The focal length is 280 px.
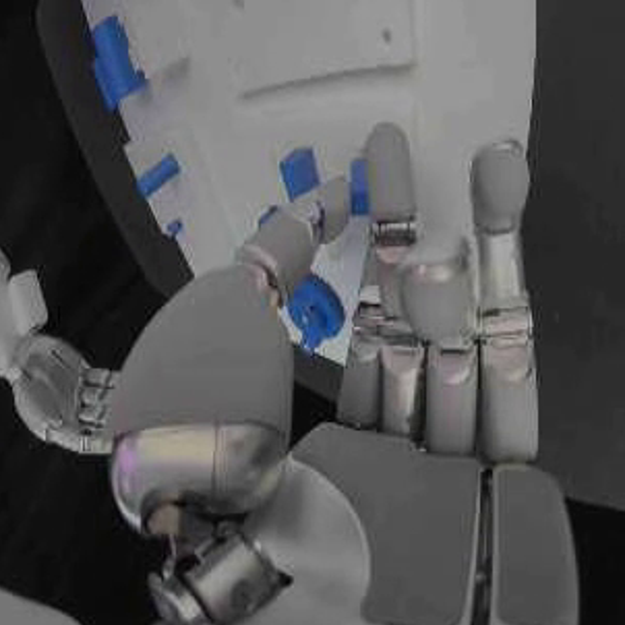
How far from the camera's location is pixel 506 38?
6.8 cm

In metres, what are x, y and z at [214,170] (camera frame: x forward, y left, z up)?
(0.218, 0.086, 0.095)

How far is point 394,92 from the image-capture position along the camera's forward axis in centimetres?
10.7

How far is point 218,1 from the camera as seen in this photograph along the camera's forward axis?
11.3 cm

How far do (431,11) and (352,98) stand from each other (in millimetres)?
52

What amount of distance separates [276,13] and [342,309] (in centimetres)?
18.3

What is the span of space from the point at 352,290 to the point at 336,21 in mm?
152

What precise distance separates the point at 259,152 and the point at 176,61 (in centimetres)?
8.4

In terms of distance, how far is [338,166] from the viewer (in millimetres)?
147

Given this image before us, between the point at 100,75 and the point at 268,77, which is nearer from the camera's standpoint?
the point at 268,77

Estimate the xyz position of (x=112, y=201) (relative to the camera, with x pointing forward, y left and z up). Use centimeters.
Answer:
(50.4, 44.3, 17.8)

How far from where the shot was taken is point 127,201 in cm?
43.8

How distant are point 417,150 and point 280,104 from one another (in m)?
0.083

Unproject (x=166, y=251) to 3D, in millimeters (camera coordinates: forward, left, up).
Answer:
(445, 255, 79)

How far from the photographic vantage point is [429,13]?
78mm

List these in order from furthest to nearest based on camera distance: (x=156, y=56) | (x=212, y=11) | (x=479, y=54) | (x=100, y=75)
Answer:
(x=100, y=75) → (x=156, y=56) → (x=212, y=11) → (x=479, y=54)

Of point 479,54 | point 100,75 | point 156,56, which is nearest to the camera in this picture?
point 479,54

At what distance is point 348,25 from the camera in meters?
0.092

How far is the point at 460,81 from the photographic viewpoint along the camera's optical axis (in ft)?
0.292

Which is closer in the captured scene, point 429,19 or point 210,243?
point 429,19

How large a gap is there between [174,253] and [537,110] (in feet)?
1.535

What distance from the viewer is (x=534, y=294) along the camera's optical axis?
0.129 metres
